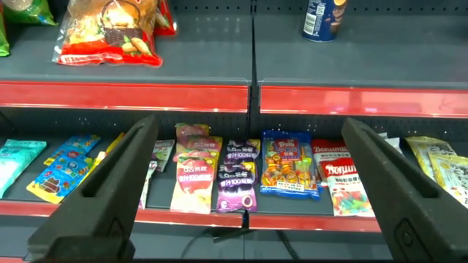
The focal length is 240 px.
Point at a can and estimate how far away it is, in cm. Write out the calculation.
Position in the image: (325, 10)
Edge pixels: (305, 15), (340, 23)
Size in pixels = √((340 - 305)² + (23 - 15)²) = 36 px
True size ≈ 6.4 cm
Distance from the camera = focal length × true size / size in pixels = 240 × 6.4 / 36 = 42.7 cm
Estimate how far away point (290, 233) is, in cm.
98.7
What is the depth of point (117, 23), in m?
0.380
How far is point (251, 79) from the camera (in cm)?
35.5
